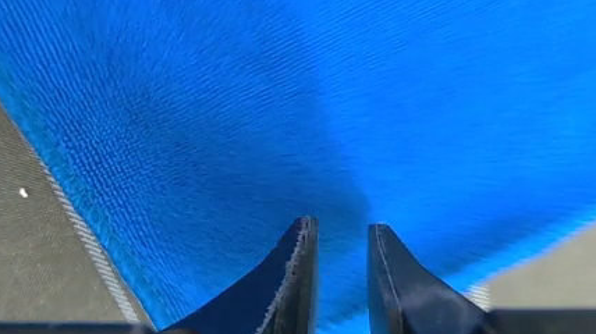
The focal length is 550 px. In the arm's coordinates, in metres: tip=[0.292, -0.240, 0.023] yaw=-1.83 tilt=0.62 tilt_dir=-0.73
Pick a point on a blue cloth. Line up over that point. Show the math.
Blue cloth: pixel (461, 38)
Going straight down, the gripper lands at: (332, 221)
Error right in the picture ≈ 0.037 m
Error up in the picture ≈ 0.050 m
Picture right, in the arm's axes = (cos(yaw), sin(yaw)) = (cos(-1.83), sin(-1.83)) = (-0.256, -0.967)
Picture up, in the arm's axes = (-sin(yaw), cos(yaw)) = (0.967, -0.256)
Move = error right × picture right + error up × picture up = 0.037 × (-0.256, -0.967) + 0.050 × (0.967, -0.256) = (0.039, -0.049) m
Target = tip + move = (0.292, -0.240) + (0.039, -0.049) = (0.331, -0.289) m
Length of the move = √(0.039² + (-0.049)²) = 0.063 m
Lined up before the move (within 0.02 m)? 0.063 ≥ 0.02, so no
